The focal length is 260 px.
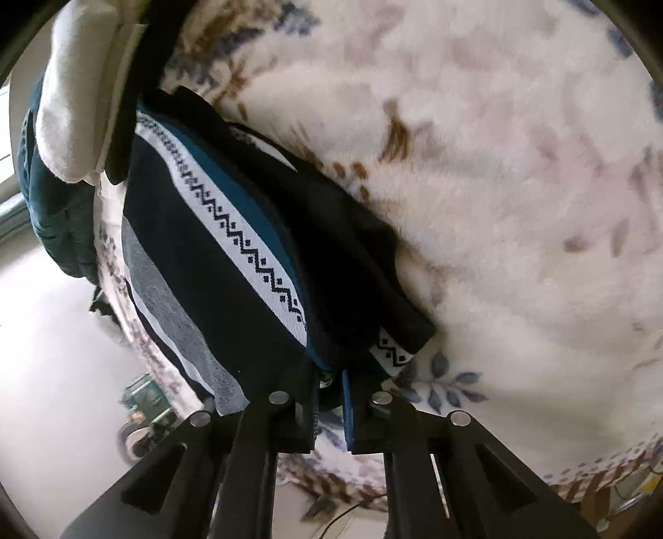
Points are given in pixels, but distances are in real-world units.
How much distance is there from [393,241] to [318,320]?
0.149 ft

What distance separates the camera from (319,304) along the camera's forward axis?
0.342ft

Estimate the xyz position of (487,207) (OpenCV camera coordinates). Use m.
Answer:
(0.057, -0.028, 0.078)

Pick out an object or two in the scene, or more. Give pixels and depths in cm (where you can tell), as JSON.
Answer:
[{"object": "garment", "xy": [232, 249], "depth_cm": 11.8}, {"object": "dark teal cloth", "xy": [54, 199]}]

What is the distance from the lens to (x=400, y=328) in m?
0.107

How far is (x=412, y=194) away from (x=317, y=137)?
5.3 centimetres

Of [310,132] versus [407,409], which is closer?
[407,409]

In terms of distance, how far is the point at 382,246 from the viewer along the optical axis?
0.107m

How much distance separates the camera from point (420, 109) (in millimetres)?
76

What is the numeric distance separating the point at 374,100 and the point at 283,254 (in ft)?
0.253

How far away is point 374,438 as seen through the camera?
6.3 centimetres

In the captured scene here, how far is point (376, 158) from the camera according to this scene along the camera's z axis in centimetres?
9.4

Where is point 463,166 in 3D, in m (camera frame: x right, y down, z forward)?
(0.049, -0.044, 0.077)

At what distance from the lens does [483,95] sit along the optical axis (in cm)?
6.0

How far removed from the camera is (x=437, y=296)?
0.332ft

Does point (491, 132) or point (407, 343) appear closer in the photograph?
point (491, 132)

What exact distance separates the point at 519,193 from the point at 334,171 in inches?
3.12
